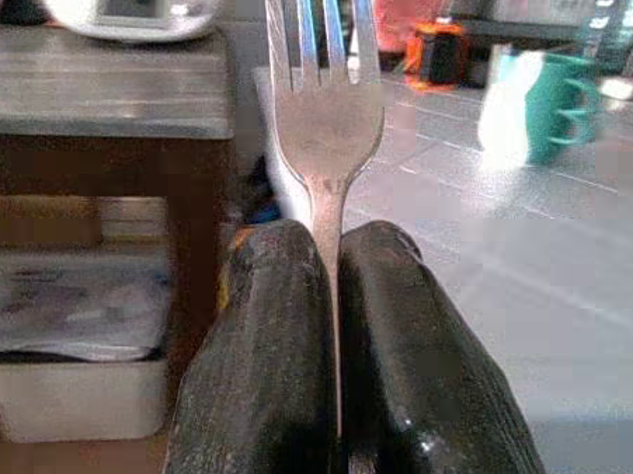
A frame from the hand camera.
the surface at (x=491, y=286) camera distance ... 310 mm
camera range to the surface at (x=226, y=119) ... 578 mm
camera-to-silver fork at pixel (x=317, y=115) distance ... 118 mm
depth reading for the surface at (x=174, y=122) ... 558 mm
